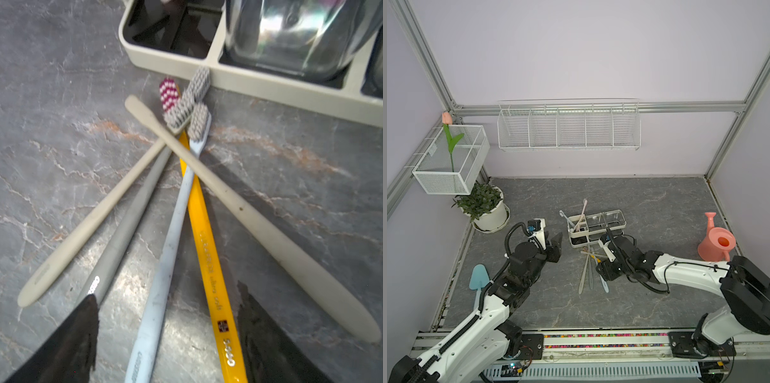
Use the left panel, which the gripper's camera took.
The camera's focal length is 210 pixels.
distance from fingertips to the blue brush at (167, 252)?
~0.039 metres
